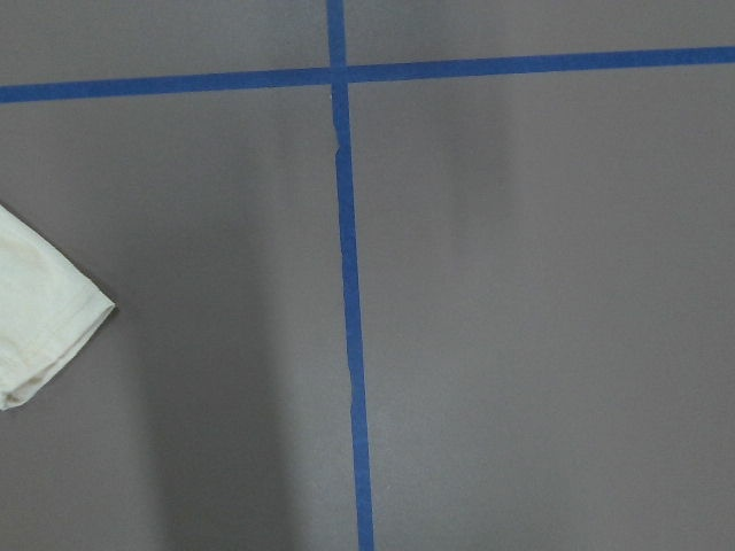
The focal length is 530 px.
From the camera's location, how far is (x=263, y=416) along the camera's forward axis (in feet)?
1.096

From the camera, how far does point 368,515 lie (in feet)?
1.115

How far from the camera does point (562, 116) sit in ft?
1.060

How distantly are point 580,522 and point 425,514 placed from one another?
10.1 cm

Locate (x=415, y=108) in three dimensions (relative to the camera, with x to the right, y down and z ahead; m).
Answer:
(0.028, -0.100, 0.321)

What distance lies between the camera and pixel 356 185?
0.324 m

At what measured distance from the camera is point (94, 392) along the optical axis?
13.01 inches

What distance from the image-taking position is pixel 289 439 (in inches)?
13.21

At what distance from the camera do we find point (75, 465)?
13.14 inches

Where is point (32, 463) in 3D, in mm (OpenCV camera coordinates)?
(-212, 119, 333)

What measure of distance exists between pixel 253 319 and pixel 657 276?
0.254m

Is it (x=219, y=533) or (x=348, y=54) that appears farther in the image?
(x=219, y=533)

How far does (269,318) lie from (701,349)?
27.3 centimetres

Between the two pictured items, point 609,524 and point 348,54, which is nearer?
point 348,54

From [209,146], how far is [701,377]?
34.0 centimetres

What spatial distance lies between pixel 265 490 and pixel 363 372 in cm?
9.9

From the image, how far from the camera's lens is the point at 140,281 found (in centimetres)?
32.6

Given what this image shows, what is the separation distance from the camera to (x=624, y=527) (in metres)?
0.345

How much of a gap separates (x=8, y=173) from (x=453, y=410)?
1.010 ft

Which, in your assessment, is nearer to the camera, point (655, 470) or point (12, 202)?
point (12, 202)

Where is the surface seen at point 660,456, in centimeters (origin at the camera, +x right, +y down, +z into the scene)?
(18.8, 11.8, 34.1)
